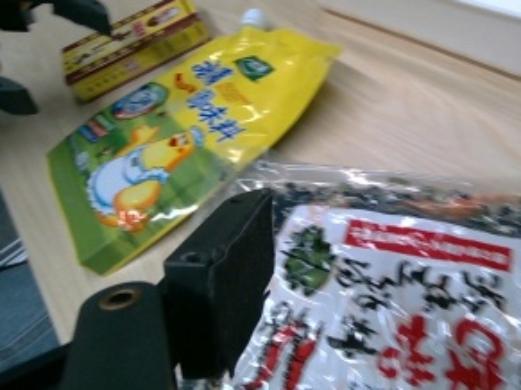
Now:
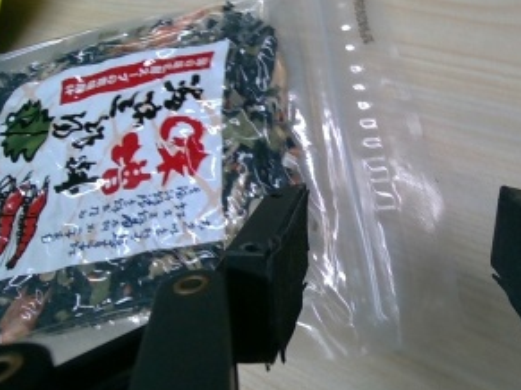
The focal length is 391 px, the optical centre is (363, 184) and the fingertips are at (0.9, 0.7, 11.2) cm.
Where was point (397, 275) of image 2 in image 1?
out of view
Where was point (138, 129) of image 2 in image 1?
[428, 315]
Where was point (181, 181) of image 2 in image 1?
out of view
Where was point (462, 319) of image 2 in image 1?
out of view
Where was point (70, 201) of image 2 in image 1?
[342, 364]
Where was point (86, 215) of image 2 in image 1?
out of view
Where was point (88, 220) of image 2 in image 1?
out of view
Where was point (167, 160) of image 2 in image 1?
[457, 368]
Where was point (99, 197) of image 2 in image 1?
[374, 375]
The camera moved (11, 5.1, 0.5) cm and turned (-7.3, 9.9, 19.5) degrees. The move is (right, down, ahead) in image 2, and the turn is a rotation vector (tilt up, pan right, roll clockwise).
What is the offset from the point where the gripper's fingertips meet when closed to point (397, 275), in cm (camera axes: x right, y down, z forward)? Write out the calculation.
Match in image 1: out of view, so can't triangulate
Estimated depth ≈ 13.9 cm
Right of the camera = (x - centre x) * depth / focal length = (397 - 363) * 13.9 / 391 = 1.2 cm
Down from the camera = (y - centre y) * depth / focal length = (275 - 184) * 13.9 / 391 = 3.2 cm
From the fingertips = (right, down, depth) - fingertips = (1.2, 3.2, 13.9) - (0.9, 0.7, 11.2) = (0.3, 2.5, 2.7) cm
Between the fingers? no
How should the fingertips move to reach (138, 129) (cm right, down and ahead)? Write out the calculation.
Match in image 1: (428, 315)
Lens distortion: small
Corrected for the turn = (428, 315) rotated by (7.3, -9.9, -19.5) degrees = (390, 244)
Parallax in x = 390 - 138 = 252 px
Pixels from centre = 390 - 363 = 27 px
Depth = (focal length * move right - pixels from centre * move ahead) / parallax = (391 * 11 - 27 * 0.5) / 252 = (4301 - 13.5) / 252 = 4287.5 / 252 = 17.0 cm
Right of the camera = (x - centre x) * depth / focal length = (138 - 363) * 17.0 / 391 = -9.8 cm
Down from the camera = (y - centre y) * depth / focal length = (129 - 184) * 17.0 / 391 = -2.4 cm
From the fingertips = (right, down, depth) - fingertips = (-9.8, -2.4, 17.0) - (0.9, 0.7, 11.2) = (-10.7, -3.1, 5.8) cm
Between the fingers? no
